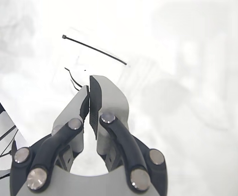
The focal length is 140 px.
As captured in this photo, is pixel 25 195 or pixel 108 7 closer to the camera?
pixel 25 195

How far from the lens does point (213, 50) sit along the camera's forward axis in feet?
0.520

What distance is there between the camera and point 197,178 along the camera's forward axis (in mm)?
209

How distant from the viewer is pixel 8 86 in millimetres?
309

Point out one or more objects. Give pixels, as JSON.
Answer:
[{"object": "thin black zip tie", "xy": [72, 77]}]

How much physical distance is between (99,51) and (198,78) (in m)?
0.130

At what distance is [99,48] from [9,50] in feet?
0.792

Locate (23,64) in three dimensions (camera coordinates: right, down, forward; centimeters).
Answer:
(-20.8, -6.8, 26.9)

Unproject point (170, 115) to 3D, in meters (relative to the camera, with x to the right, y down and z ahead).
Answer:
(0.065, 0.022, 0.196)

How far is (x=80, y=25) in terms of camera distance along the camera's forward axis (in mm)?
199

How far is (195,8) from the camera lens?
0.150 metres

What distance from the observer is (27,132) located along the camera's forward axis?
32.4 cm

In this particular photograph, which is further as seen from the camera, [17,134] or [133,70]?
[17,134]

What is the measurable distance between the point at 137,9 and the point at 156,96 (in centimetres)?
11.6

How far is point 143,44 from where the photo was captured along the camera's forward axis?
17.9 cm

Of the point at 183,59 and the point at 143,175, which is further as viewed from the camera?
the point at 183,59

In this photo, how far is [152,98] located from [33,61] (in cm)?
23.9

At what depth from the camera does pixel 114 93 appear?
9.9 centimetres
